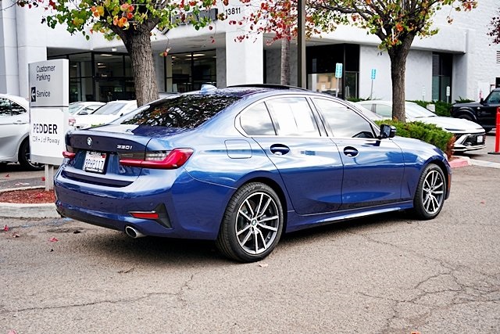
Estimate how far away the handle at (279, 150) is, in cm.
487.5
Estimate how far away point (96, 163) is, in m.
4.654
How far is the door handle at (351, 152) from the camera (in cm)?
557.1
